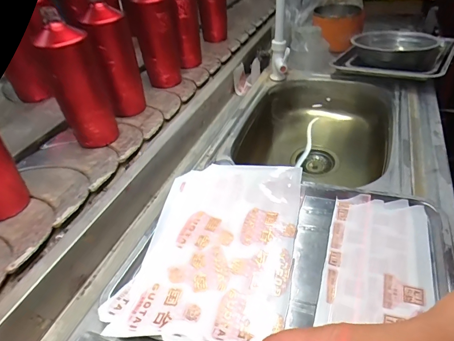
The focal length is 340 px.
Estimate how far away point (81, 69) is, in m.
0.53
